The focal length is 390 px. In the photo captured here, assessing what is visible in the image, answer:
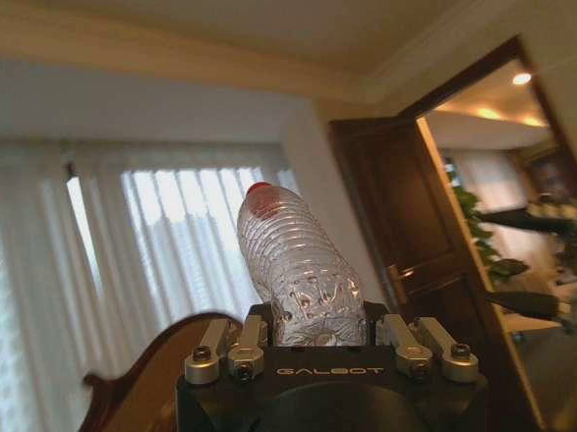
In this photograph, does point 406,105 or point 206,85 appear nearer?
point 206,85

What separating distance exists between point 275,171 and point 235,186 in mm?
462

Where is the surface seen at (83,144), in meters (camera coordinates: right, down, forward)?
(-1.277, -0.443, 2.425)

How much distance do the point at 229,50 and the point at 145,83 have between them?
52.4 centimetres

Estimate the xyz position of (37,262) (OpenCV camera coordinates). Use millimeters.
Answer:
(-1336, 249, 2069)

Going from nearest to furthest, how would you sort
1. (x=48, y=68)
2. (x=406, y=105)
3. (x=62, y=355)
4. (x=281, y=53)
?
(x=48, y=68) < (x=62, y=355) < (x=281, y=53) < (x=406, y=105)

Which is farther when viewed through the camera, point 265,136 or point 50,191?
point 265,136

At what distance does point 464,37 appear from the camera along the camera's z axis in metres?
2.486

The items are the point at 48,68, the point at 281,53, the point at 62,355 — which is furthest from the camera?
the point at 281,53

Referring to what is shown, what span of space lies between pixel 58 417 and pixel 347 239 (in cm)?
180.3

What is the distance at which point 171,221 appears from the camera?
8.587 feet

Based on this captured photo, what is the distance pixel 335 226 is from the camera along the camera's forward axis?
2490 mm

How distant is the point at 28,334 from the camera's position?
1933mm

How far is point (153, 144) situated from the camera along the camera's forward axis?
273.3 centimetres

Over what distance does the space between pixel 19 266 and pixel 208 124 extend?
130.9cm

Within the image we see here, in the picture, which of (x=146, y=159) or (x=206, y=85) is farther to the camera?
(x=146, y=159)

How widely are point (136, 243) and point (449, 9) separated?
8.025 feet

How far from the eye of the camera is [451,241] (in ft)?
8.131

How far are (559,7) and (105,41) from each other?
237.2 cm

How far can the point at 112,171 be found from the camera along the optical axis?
250.4 cm

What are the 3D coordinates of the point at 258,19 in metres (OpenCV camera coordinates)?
(-0.158, -1.017, 2.009)

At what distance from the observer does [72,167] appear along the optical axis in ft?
7.761

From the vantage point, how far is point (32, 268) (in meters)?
2.047
